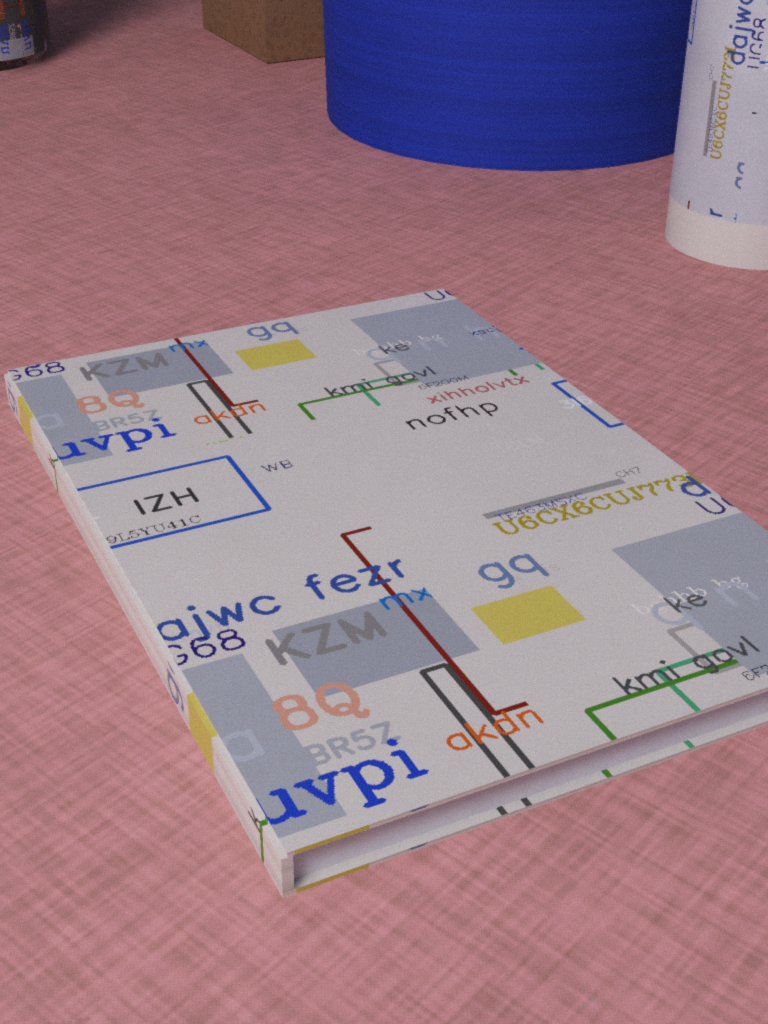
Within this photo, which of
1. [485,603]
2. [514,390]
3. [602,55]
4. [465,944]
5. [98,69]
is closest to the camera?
[465,944]

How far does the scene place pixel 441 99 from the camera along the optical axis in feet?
1.71

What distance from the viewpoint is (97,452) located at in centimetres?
32.0

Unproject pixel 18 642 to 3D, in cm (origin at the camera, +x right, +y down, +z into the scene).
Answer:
(-7.3, 2.6, 27.4)

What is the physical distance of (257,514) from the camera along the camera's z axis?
0.30 meters

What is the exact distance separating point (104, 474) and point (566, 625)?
0.11 meters

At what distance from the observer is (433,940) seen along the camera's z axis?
0.692 ft

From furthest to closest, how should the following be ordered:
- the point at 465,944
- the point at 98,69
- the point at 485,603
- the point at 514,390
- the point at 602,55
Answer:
the point at 98,69, the point at 602,55, the point at 514,390, the point at 485,603, the point at 465,944

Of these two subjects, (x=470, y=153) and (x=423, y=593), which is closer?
(x=423, y=593)

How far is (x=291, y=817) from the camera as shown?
22.0 cm

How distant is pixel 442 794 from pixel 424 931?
2.2 centimetres

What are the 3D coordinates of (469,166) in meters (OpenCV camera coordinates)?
(0.033, -0.133, 0.530)

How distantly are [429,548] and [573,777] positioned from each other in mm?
65

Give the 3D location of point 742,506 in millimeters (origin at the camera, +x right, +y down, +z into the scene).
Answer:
(83, -1, 320)

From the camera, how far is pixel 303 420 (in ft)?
1.09

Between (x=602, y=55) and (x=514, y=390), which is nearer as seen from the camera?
(x=514, y=390)

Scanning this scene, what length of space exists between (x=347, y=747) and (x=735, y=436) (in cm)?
16.0

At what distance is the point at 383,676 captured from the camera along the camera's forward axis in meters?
0.25

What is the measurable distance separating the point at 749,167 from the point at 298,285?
145mm

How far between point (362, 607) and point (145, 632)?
0.139 ft

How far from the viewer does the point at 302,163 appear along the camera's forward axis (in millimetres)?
534

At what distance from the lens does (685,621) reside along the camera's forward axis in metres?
0.27
